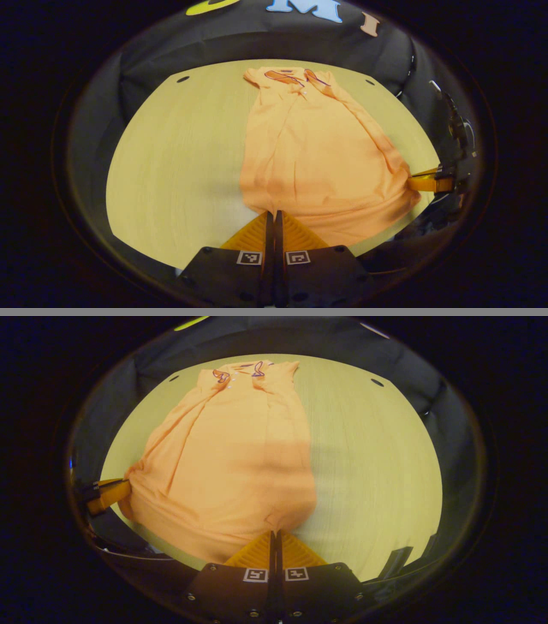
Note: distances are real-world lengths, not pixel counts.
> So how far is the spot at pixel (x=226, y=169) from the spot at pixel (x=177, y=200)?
4.2 inches.
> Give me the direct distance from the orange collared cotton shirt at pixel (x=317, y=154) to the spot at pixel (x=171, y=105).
17.2 inches.
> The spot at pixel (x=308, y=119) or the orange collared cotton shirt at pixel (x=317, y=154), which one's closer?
The orange collared cotton shirt at pixel (x=317, y=154).
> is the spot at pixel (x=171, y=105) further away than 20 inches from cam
No.
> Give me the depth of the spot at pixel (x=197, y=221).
6.3 inches.
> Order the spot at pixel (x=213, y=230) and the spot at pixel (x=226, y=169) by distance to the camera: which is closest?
The spot at pixel (x=213, y=230).
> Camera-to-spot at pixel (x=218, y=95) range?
12.6 inches.
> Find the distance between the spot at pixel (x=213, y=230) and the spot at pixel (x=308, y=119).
11.3 inches.
